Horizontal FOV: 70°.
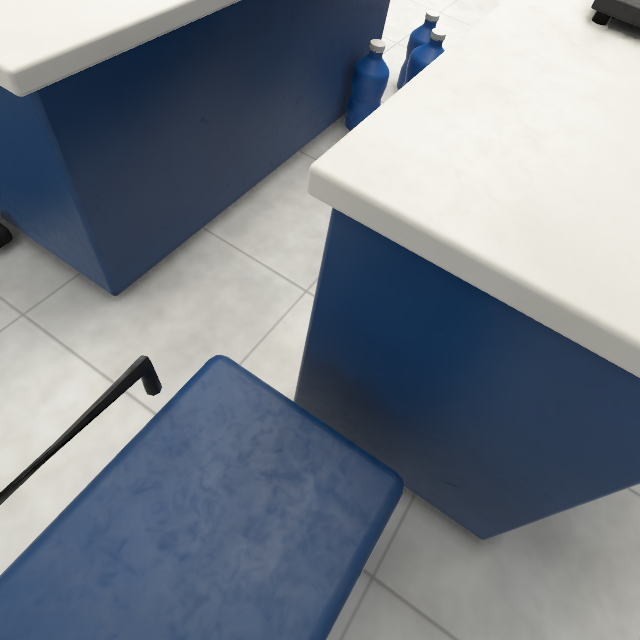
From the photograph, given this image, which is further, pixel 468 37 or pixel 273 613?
pixel 468 37

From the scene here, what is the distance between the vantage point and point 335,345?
902 millimetres

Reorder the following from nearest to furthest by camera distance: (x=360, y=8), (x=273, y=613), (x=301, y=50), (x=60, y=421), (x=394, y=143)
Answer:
(x=394, y=143) < (x=273, y=613) < (x=60, y=421) < (x=301, y=50) < (x=360, y=8)

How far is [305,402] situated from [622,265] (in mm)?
795

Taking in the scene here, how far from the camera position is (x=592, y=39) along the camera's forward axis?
2.998ft

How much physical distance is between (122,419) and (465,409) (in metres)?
0.878

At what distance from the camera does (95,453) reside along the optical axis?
1.140m

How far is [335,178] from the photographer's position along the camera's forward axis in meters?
0.572

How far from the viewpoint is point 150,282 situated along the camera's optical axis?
57.12 inches

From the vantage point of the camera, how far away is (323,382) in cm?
104.0

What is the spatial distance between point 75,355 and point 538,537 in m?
1.337

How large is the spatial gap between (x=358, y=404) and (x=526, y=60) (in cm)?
74.5

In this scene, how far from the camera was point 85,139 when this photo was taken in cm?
100.7

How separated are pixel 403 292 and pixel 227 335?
807 millimetres

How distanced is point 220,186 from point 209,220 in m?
0.128

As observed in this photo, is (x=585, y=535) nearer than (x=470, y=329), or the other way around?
(x=470, y=329)

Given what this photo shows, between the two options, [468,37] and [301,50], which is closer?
[468,37]

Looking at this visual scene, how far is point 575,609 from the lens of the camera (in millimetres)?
1085

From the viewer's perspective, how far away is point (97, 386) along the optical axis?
1.237 meters

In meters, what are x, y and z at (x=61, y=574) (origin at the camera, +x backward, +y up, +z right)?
(-0.660, -0.370, -0.376)

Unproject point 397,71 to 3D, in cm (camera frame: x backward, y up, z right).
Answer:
(-241.3, 132.1, 41.2)

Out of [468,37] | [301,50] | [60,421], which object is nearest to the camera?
[468,37]

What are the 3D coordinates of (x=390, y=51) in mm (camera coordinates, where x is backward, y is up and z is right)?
(-2527, 1495, 392)
